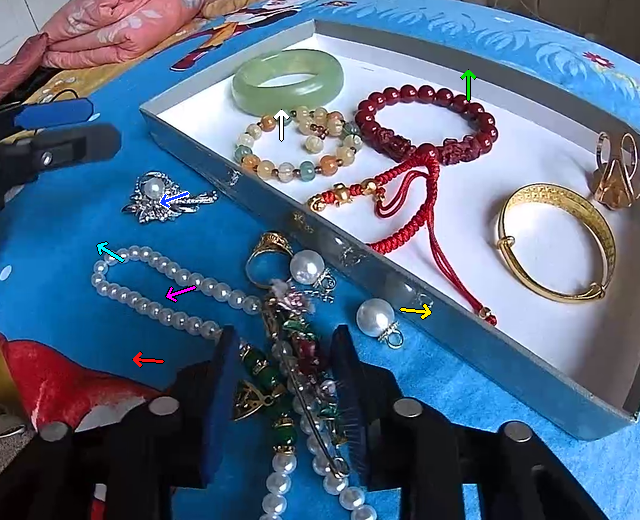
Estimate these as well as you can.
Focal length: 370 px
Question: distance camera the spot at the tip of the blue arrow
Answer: 18.3 cm

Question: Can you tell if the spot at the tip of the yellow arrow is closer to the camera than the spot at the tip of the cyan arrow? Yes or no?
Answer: yes

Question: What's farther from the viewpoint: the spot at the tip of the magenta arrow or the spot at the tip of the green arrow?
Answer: the spot at the tip of the green arrow

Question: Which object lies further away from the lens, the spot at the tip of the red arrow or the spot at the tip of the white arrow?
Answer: the spot at the tip of the white arrow

